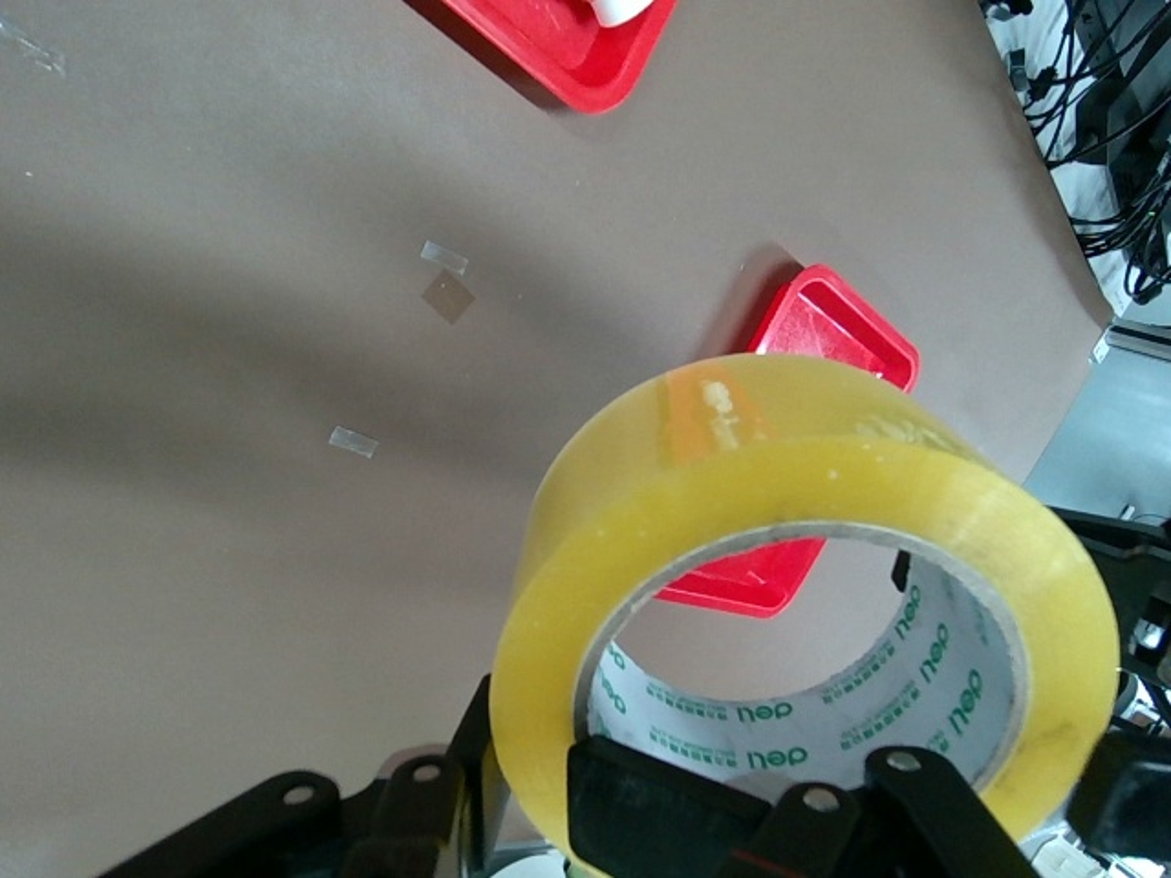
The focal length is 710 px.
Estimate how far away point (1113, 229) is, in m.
0.99
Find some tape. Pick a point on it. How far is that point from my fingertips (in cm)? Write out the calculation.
Where the fingertips would meet: pixel (546, 714), depth ≈ 16.4 cm
Tape: pixel (729, 456), depth ≈ 10.4 cm
Ahead = object depth - fingertip depth = 10.4 - 16.4 = -6.0 cm
Right of the fingertips ≈ 3.0 cm
Down from the fingertips ≈ -6.1 cm
Straight-line distance = sqrt(ahead^2 + right^2 + down^2) = sqrt((-6.0)^2 + 3.0^2 + (-6.1)^2) = 9.1 cm
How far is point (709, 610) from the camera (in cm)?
77.3
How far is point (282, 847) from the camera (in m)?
0.10
